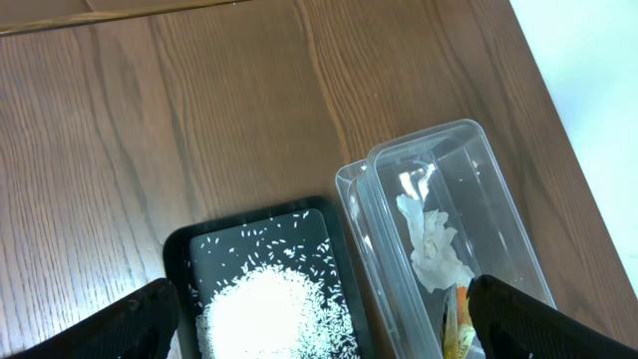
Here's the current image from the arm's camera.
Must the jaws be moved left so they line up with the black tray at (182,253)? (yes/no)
Yes.
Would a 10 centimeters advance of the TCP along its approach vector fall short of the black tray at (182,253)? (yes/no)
Yes.
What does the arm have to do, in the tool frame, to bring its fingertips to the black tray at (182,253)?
Left: 15.5 centimeters / down: 16.2 centimeters / forward: 21.8 centimeters.
